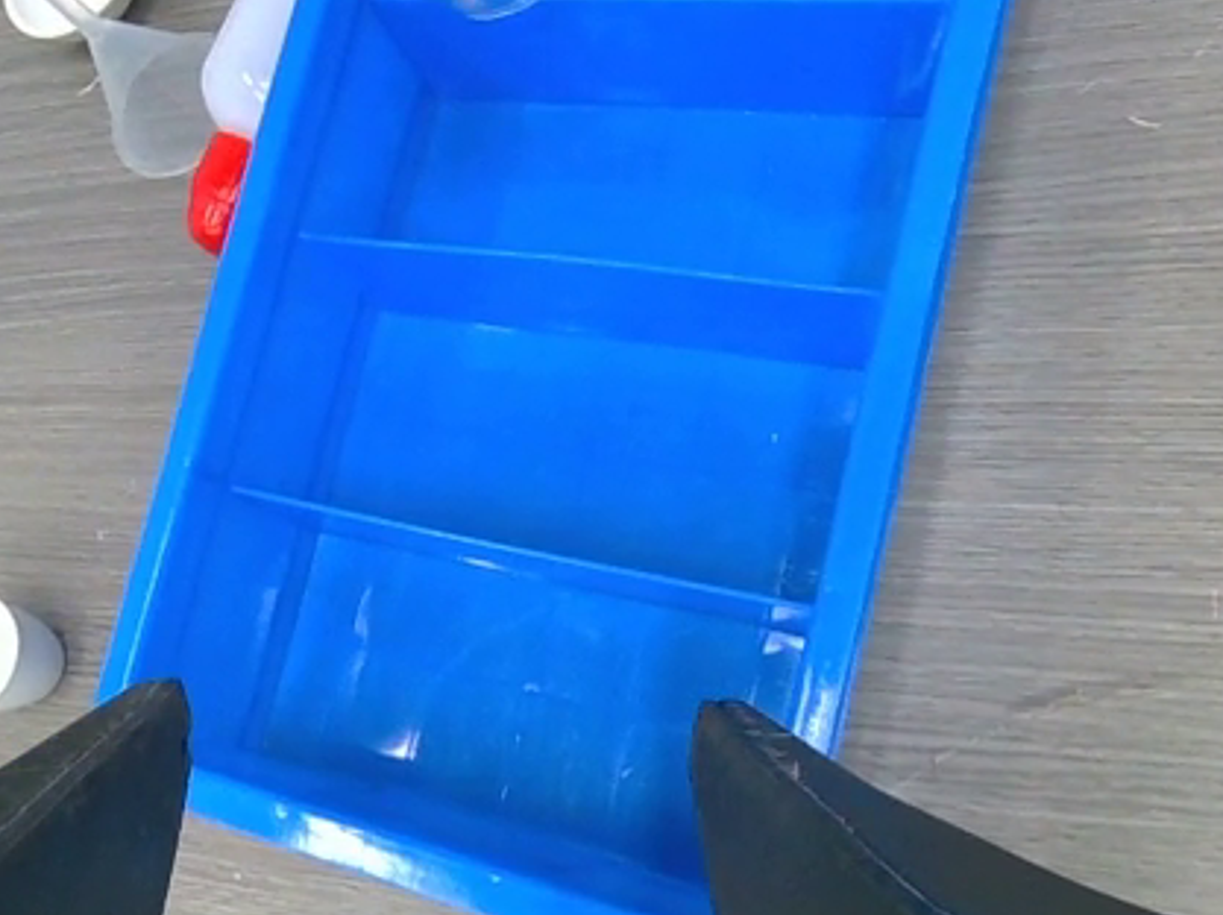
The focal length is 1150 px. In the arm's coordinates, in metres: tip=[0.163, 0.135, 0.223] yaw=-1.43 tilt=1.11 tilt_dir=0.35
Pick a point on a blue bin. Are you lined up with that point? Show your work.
Blue bin: at (532, 476)
Going straight down, the gripper lands at: (724, 785)
Error right in the image: about -0.058 m
Error up in the image: about 0.100 m
Image right, in the arm's axes = (cos(yaw), sin(yaw)) = (cos(-1.43), sin(-1.43)) = (0.140, -0.990)
Image up, in the arm's axes = (-sin(yaw), cos(yaw)) = (0.990, 0.140)
Move = error right * image right + error up * image up = -0.058 * (0.140, -0.990) + 0.100 * (0.990, 0.140) = (0.091, 0.071) m
Target = tip + move = (0.163, 0.135) + (0.091, 0.071) = (0.254, 0.206) m
Length of the move = sqrt(0.091^2 + 0.071^2) = 0.115 m
Lined up (within 0.02 m)? 0.115 >= 0.02, so no
